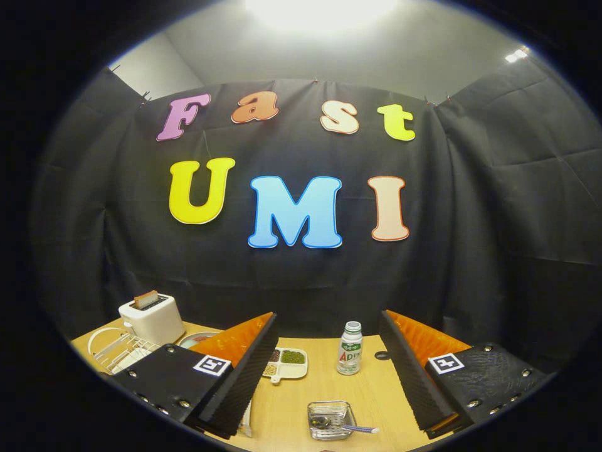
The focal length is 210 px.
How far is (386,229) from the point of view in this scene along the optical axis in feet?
2.437

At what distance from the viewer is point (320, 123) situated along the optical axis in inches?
30.65

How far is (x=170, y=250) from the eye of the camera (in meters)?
0.729

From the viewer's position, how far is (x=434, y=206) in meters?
0.738

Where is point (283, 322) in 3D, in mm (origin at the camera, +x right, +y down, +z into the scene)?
(-83, 428, 718)

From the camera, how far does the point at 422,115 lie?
0.783 metres

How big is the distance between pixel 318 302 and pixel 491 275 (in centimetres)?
69.0

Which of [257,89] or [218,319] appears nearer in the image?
[218,319]

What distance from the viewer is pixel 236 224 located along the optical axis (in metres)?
0.745

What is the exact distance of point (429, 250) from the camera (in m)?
0.729

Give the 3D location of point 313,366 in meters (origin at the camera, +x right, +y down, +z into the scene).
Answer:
(0.015, 0.448, 0.445)

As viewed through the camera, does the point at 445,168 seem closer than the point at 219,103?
Yes

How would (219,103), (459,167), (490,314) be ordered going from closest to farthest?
(490,314) < (459,167) < (219,103)

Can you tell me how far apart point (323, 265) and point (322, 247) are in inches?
3.15

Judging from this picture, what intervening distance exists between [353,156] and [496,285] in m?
0.825

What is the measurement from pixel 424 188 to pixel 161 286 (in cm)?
124.4

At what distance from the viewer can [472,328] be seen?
501mm
